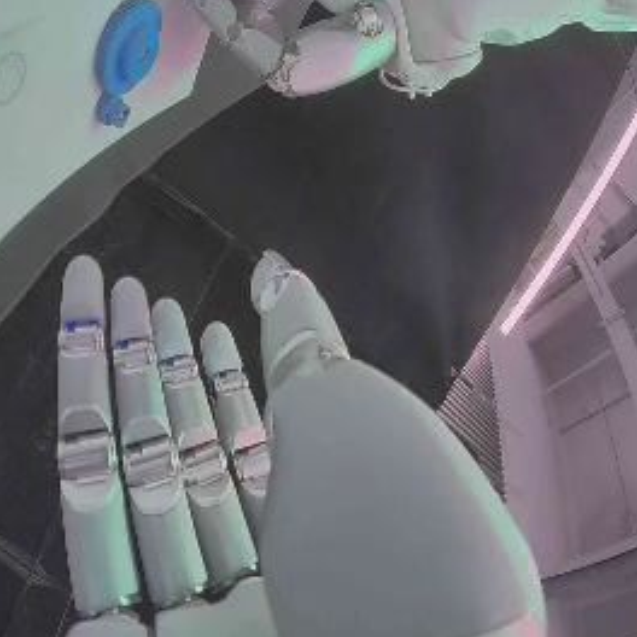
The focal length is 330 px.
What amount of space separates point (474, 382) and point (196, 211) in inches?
63.10

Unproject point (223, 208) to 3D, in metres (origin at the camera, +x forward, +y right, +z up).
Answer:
(1.118, -0.336, 0.317)

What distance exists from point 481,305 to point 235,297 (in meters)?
0.940

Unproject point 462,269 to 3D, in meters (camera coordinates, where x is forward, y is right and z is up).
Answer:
(1.160, 0.538, 0.159)

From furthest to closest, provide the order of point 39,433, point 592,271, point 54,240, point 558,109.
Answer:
point 592,271 → point 558,109 → point 39,433 → point 54,240

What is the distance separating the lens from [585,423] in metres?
2.111

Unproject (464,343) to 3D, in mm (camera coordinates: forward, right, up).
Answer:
(1302, 620, -75)

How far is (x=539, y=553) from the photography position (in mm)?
1455

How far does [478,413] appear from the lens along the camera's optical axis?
164.2 centimetres

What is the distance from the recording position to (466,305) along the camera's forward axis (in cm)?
122.4

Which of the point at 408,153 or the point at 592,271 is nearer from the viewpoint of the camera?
the point at 408,153

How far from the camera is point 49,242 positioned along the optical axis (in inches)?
8.62

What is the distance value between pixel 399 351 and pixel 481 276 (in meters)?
0.415

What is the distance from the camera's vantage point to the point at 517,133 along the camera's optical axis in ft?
3.029

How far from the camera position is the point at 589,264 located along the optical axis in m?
2.116

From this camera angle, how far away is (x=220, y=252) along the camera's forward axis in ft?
3.631

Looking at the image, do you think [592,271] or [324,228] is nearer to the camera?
[324,228]

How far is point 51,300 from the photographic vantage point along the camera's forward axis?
27.54 inches

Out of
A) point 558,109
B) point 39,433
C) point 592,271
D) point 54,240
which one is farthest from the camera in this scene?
point 592,271

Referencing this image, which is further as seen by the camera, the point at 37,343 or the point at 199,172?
the point at 199,172

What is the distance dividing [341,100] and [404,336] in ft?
2.478

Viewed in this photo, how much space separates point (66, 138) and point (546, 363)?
3478mm

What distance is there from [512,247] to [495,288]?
0.149m
